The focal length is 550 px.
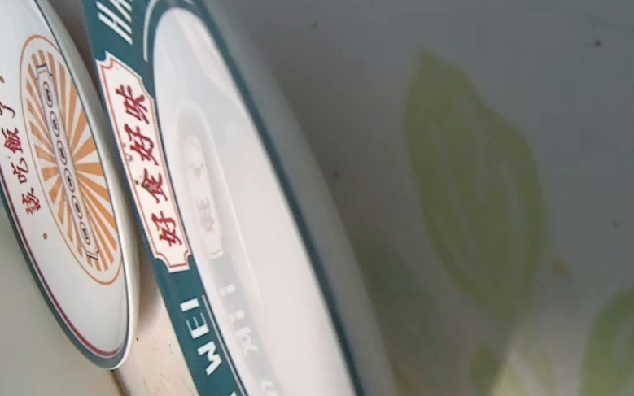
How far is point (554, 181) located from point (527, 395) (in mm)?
44

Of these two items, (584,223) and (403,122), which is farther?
(403,122)

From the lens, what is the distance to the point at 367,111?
0.127 meters

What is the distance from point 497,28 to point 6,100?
1.020 ft

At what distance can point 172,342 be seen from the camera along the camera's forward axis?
26.9 cm

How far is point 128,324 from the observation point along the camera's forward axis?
26.6 centimetres

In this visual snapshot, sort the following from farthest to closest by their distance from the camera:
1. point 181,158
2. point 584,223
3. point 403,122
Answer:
point 181,158 > point 403,122 > point 584,223

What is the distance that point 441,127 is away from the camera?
0.111 meters

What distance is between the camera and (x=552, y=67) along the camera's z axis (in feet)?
0.294

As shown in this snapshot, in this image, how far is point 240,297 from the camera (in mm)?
178

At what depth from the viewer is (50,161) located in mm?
318

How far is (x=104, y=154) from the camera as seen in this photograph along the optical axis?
0.234 metres

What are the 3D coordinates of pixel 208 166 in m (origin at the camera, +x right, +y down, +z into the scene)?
(-0.029, -0.008, 0.165)

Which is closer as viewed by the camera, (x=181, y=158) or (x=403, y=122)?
(x=403, y=122)

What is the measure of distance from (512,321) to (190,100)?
100mm

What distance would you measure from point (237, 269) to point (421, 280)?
0.224 feet

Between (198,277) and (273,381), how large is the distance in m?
0.047

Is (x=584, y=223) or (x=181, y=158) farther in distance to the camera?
(x=181, y=158)

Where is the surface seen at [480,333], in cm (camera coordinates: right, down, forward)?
(3.6, 2.8, 11.4)

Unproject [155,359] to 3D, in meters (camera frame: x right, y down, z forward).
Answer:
(-0.079, 0.078, 0.293)

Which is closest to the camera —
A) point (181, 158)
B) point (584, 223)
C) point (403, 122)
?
point (584, 223)

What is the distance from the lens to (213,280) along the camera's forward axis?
0.189 m
